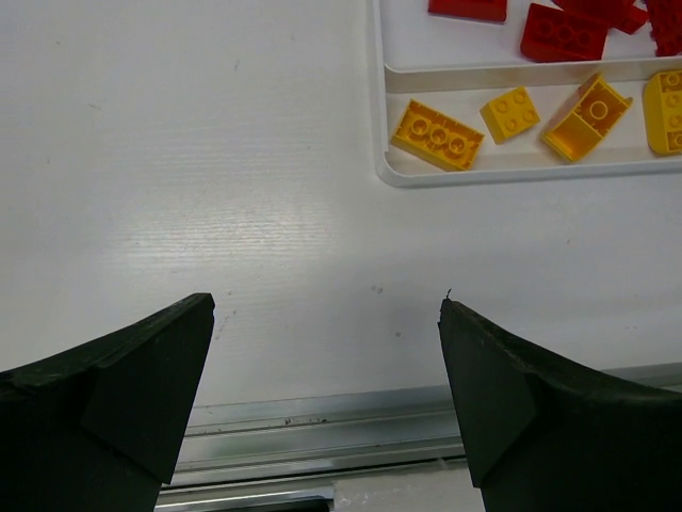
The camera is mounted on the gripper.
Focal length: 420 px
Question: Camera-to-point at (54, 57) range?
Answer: 0.327 m

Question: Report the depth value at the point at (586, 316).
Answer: 0.348 m

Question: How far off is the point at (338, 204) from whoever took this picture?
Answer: 0.337 m

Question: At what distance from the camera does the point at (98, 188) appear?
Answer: 0.329 m

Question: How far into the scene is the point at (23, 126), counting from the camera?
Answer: 0.326 m

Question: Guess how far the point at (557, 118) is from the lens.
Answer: 0.320 m

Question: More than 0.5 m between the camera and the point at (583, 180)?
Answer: no

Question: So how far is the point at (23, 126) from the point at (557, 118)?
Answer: 0.417 m

